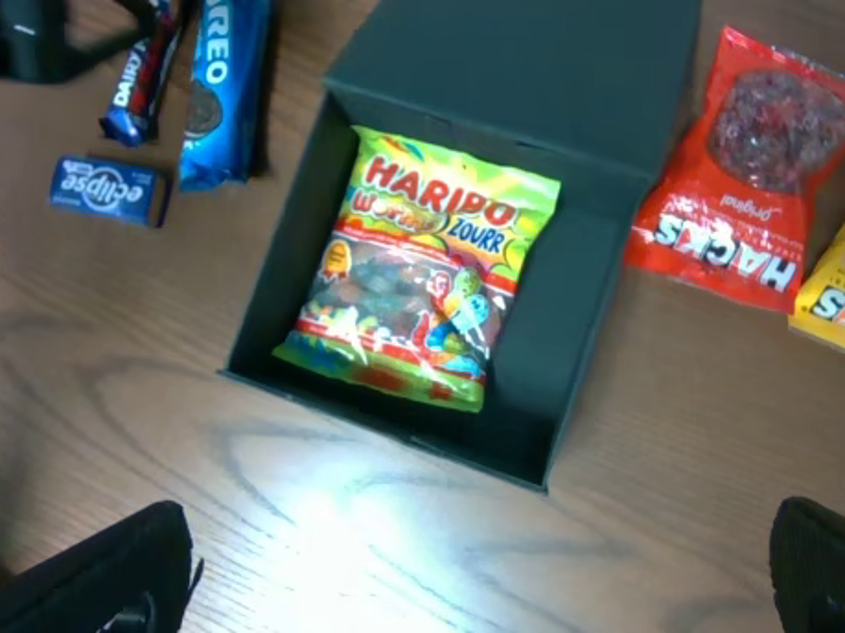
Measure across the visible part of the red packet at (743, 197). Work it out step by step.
Actual span ≈ 15.9 cm
Edges: (704, 285), (807, 59)
Span in the image = √((807 - 704)² + (285 - 59)²) = 248 px
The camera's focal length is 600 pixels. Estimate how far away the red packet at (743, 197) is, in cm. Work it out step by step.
Depth = focal length × actual span / span in the image = 600 × 15.9 / 248 = 38.5 cm
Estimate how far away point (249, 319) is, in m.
0.35
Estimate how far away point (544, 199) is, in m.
0.39
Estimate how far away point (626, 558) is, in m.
0.39
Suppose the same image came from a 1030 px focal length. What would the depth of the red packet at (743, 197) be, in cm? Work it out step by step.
Depth = focal length × actual span / span in the image = 1030 × 15.9 / 248 = 66.0 cm
